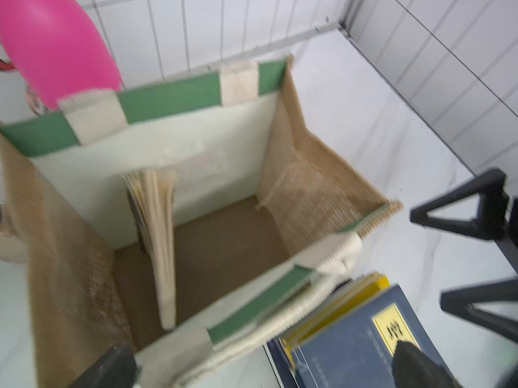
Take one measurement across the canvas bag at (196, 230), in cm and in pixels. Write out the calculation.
Real size ≈ 24.4 cm
Endpoints: (28, 267), (377, 191)
Apparent size = √((377 − 28)² + (267 − 191)²) = 357 px
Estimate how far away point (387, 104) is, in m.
0.599
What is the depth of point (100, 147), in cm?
22.2
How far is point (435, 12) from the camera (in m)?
0.555
